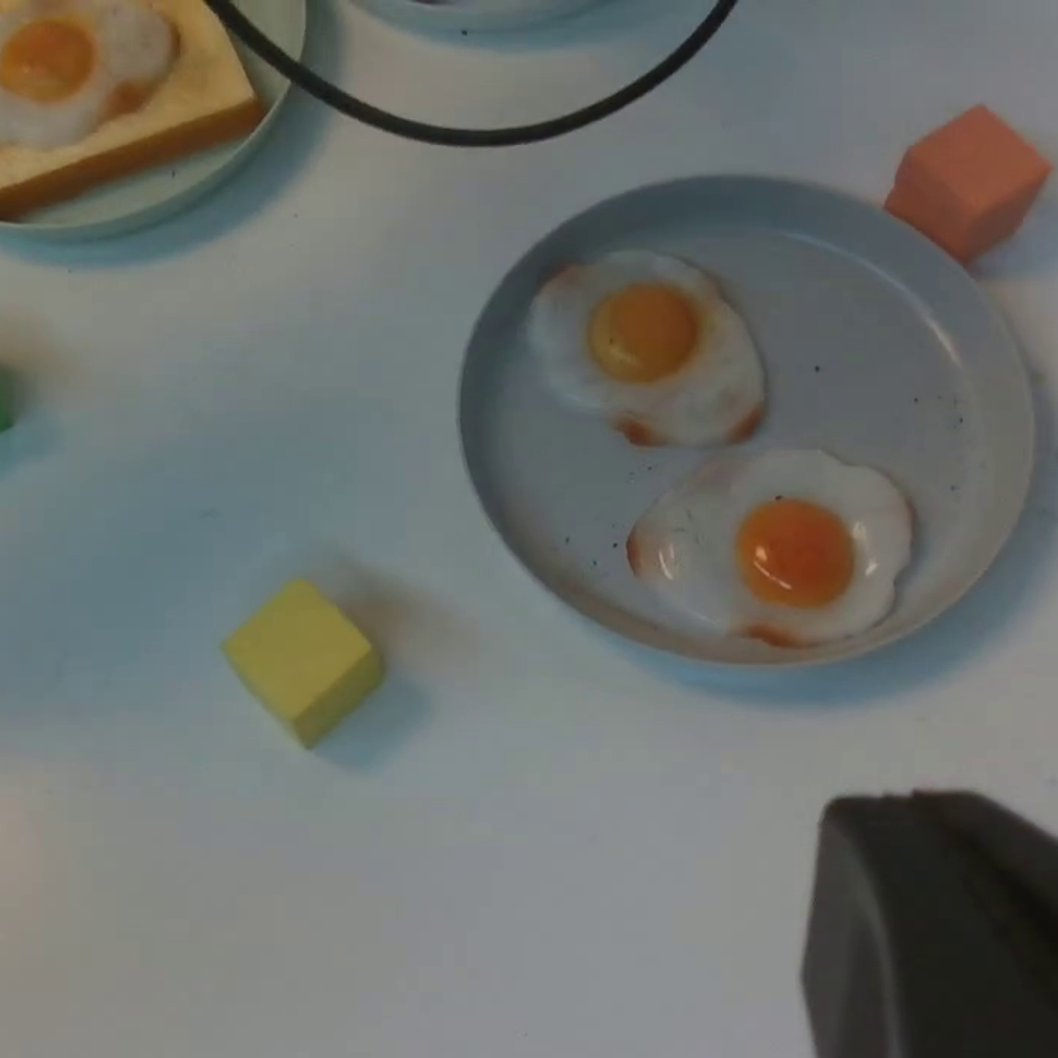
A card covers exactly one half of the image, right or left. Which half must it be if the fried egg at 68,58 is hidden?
Left

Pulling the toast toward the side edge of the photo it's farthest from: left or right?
Right

